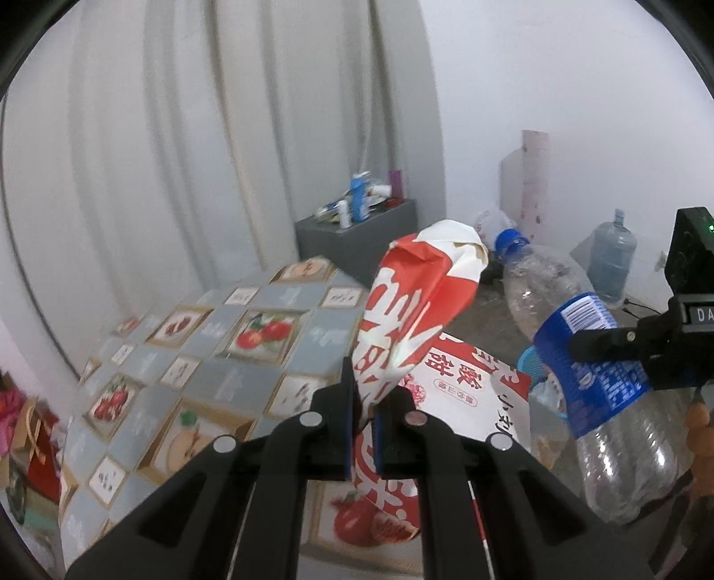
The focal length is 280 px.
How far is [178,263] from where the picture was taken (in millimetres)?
1021

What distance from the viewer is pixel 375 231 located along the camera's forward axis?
44.38 inches

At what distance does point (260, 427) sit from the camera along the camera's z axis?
10.18 inches

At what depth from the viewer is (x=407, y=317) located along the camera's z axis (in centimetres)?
8.7

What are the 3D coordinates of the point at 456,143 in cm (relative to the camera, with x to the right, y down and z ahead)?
(49.2, -74.4, 113.8)

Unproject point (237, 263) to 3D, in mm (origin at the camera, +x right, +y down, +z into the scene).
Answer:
(-513, -139, 1112)

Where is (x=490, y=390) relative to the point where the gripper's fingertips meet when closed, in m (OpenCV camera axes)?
(0.105, 0.040, 0.058)

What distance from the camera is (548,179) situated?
1097 mm

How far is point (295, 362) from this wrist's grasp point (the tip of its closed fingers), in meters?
0.233

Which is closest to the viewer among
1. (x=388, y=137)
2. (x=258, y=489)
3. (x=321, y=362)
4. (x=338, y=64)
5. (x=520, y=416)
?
(x=258, y=489)

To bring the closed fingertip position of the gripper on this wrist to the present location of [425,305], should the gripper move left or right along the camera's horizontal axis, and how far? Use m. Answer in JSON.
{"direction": "right", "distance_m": 0.022}

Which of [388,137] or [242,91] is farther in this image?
[388,137]

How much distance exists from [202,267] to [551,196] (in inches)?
71.08

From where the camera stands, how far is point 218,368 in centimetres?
34.6

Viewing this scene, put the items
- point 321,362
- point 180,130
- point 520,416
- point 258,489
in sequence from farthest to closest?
1. point 180,130
2. point 321,362
3. point 520,416
4. point 258,489

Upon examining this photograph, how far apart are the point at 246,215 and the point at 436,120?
0.955 meters

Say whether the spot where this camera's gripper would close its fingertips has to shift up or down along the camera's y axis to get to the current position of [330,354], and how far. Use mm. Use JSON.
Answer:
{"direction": "down", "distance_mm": 42}

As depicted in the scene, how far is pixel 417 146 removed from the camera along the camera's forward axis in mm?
1223

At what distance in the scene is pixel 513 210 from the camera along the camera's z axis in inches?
55.91

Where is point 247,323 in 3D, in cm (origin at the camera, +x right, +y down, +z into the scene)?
(-18.1, 4.7, 43.4)

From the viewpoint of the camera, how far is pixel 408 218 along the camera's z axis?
1.287 m

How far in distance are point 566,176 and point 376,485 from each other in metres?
1.585

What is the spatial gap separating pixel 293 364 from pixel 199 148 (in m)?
0.995

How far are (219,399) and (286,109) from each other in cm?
114.6

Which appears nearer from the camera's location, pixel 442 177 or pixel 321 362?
pixel 321 362

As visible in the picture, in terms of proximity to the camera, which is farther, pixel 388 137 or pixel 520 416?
pixel 388 137

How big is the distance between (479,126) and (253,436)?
157.4cm
